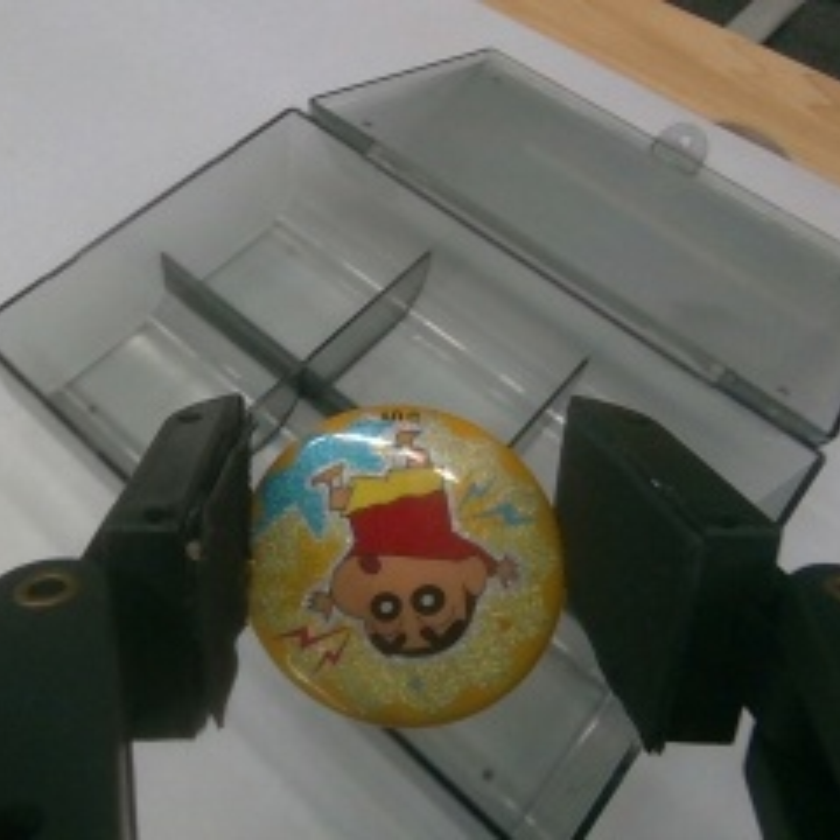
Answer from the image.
narrower than 20 millimeters, the round badge?
a. Yes
b. No
Answer:
b.
Tell me the distance from the viewpoint to the round badge.
a. 181 millimeters
b. 84 millimeters
c. 392 millimeters
Answer:
b.
